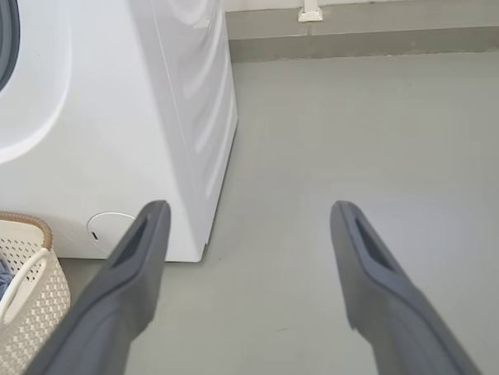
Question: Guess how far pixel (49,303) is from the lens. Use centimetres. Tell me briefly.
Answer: About 54.1 cm from the camera.

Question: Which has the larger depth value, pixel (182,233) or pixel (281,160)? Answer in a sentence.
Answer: Pixel (281,160) is more distant.

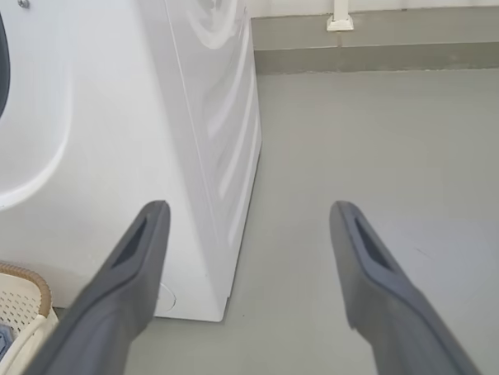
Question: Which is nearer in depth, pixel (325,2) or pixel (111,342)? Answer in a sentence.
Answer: Pixel (111,342) is the nearer one.

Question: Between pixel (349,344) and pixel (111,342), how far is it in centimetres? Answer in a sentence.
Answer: It's about 51.5 cm.

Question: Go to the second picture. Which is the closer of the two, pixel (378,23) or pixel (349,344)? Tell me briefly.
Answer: Pixel (349,344), by the look of it.

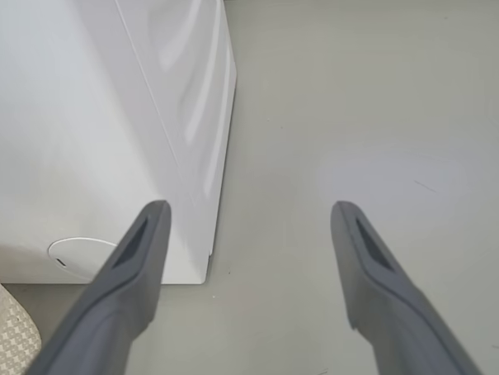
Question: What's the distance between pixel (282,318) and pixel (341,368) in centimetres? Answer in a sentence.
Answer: The distance is about 7.7 cm.

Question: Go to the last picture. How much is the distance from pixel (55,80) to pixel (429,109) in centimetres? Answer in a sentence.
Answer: I'd say 56.3 cm.

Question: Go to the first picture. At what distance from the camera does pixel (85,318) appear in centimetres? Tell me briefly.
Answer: Looks like 6.9 cm.

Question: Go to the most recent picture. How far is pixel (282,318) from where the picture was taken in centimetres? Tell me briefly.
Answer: Roughly 46.5 cm.

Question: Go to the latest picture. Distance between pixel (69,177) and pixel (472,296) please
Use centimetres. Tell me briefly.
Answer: Best guess: 42.4 cm.

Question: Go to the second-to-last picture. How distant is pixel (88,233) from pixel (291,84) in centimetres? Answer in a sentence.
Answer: It comes to 73.8 cm.

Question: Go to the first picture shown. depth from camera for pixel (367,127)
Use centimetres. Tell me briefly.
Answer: Estimated at 87.8 cm.

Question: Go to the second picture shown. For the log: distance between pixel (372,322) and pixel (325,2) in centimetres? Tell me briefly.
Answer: 120.6 cm

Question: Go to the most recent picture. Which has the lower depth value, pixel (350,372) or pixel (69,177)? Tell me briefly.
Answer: Pixel (69,177), by the look of it.

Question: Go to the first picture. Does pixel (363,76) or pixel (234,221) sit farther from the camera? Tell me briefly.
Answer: pixel (363,76)

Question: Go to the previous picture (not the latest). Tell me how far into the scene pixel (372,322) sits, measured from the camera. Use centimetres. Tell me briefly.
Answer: 7.9 cm, roughly.

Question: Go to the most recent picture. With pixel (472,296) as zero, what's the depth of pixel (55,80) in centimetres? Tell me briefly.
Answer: Just about -19.4 cm.

